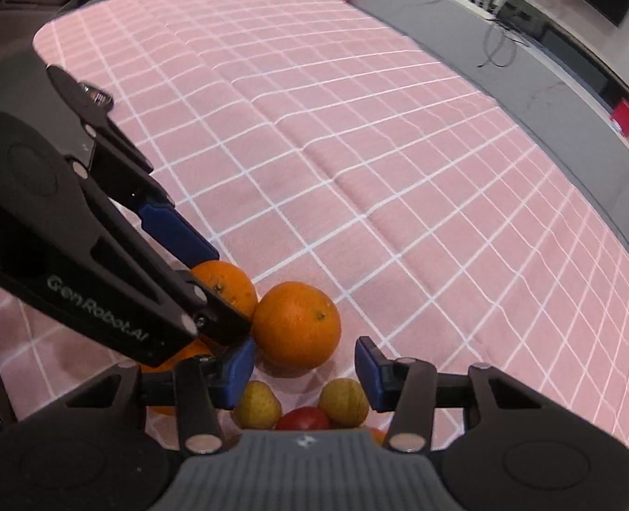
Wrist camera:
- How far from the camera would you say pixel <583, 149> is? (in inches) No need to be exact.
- It's 44 in away.
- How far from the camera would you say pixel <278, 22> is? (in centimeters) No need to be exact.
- About 42 cm.
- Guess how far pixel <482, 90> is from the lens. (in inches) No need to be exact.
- It's roughly 54 in from the lens.
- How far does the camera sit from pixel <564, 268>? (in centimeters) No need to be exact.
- That's 29 cm.
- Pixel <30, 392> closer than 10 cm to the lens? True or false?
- False.
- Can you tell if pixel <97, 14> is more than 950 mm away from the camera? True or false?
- False.
